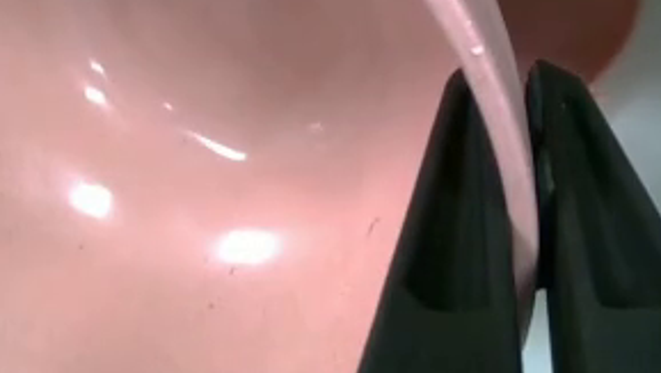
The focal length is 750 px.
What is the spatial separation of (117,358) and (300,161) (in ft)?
0.180

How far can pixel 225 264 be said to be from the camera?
0.560 feet

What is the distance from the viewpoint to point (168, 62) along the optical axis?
0.161 meters

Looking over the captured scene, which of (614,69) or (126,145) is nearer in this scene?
(126,145)

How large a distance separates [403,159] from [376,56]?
0.066 feet

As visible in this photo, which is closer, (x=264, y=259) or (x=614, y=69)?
(x=264, y=259)

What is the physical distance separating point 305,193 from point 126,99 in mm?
43

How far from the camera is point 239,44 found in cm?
15.3

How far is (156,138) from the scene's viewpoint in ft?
0.558

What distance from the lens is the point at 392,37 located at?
13.1 centimetres

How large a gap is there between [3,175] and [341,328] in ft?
0.256

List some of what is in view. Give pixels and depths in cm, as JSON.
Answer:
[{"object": "bowl", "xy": [76, 152], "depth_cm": 17.2}]

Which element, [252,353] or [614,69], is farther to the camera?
[614,69]

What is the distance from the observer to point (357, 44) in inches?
5.40

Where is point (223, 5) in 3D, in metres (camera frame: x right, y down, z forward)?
(-0.020, -0.035, 0.148)

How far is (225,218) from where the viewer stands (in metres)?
0.171

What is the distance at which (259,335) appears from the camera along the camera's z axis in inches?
6.39

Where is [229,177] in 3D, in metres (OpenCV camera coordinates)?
(-0.021, -0.002, 0.169)
